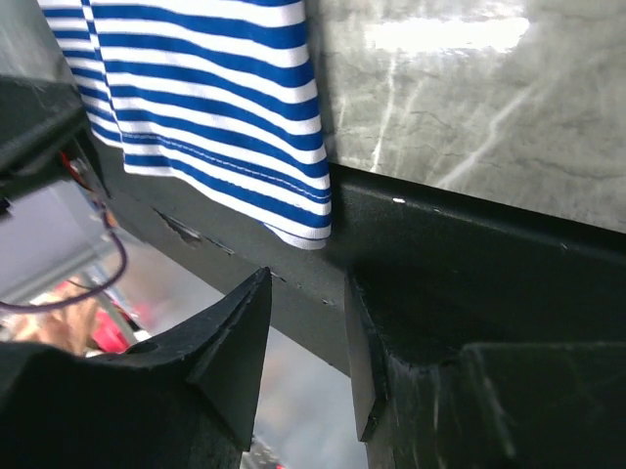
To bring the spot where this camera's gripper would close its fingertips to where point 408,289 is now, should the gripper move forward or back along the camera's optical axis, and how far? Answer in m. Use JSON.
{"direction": "back", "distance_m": 0.022}

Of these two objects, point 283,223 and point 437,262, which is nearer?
point 437,262

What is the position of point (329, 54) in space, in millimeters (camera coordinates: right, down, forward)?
(2, -46, 100)

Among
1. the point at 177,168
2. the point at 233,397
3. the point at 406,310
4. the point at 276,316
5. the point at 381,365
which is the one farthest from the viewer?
the point at 276,316

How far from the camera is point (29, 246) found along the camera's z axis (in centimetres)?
62.6

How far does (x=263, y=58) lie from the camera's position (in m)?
0.106

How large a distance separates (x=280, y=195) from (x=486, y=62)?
79mm

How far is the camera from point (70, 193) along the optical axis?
529mm

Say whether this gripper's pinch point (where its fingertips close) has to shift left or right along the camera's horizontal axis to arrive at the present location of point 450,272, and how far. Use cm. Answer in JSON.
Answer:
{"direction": "right", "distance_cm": 4.3}

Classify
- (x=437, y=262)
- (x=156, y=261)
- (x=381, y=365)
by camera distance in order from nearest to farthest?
(x=381, y=365) < (x=437, y=262) < (x=156, y=261)

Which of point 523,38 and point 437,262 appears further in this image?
point 437,262

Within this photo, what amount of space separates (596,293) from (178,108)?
14.6 cm

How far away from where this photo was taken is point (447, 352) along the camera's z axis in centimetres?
7.2

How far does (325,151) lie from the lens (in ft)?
0.385

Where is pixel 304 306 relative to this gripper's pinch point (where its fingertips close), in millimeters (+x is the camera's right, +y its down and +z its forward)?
(-3, 17, 38)

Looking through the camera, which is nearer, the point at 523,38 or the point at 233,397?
the point at 523,38

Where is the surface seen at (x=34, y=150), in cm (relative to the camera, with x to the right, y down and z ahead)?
(-17.6, -5.0, 23.4)

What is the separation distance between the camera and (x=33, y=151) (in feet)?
0.768

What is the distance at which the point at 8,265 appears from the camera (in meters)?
0.611

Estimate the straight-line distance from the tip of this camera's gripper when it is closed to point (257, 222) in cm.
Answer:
4.0

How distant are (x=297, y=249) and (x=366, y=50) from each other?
8.9 centimetres

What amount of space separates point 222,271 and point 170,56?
13.2 cm

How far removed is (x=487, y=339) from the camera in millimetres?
114

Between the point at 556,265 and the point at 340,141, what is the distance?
0.065 metres

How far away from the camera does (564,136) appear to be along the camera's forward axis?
7.3 centimetres

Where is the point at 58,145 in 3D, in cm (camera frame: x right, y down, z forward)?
(-16.7, -5.5, 24.2)

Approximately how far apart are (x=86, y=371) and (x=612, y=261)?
9.4cm
